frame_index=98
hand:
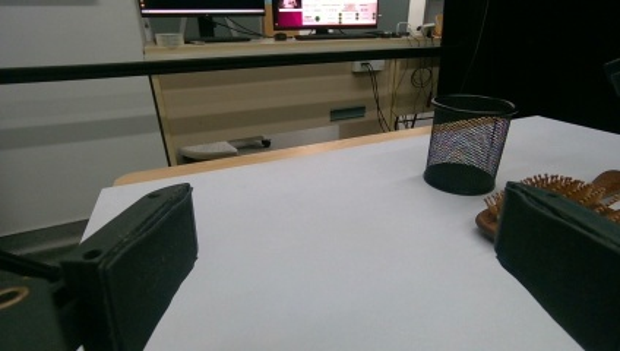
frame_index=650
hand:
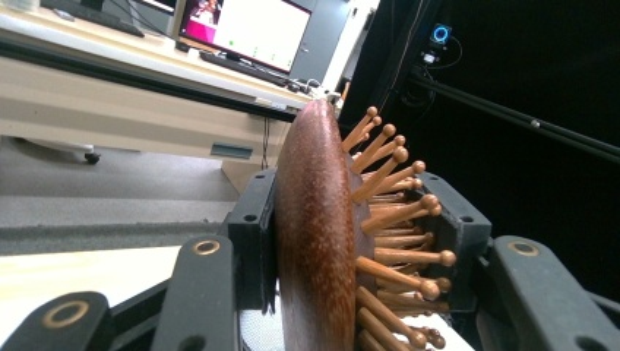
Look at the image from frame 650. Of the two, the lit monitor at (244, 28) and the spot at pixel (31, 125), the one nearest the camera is the spot at pixel (31, 125).
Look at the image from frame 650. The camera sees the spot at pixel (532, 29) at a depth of 110.7cm.
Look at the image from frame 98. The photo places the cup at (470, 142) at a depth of 34.0cm.
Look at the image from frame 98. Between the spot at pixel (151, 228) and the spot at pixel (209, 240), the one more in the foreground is the spot at pixel (151, 228).
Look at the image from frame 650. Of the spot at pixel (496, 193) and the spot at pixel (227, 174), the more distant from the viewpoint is the spot at pixel (227, 174).
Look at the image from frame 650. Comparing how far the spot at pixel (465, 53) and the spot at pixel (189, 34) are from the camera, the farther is the spot at pixel (189, 34).
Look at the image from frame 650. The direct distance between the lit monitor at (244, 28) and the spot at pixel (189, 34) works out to 27.3cm.
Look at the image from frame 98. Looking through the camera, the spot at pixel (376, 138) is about 62.1cm away.
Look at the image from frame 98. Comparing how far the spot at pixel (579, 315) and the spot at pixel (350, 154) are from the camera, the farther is the spot at pixel (350, 154).
